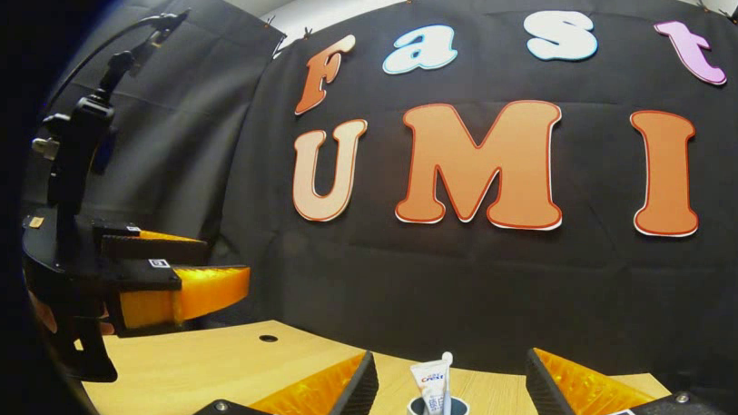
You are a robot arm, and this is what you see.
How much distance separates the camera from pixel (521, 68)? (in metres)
I'd estimate 0.509 m.
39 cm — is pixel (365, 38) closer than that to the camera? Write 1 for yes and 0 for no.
0
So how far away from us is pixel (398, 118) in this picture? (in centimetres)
65.1 cm, roughly.
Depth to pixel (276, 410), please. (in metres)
Roughly 0.084 m.
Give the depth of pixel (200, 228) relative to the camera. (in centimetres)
Around 84.3 cm.
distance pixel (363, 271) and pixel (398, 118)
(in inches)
Looks like 16.0 in.
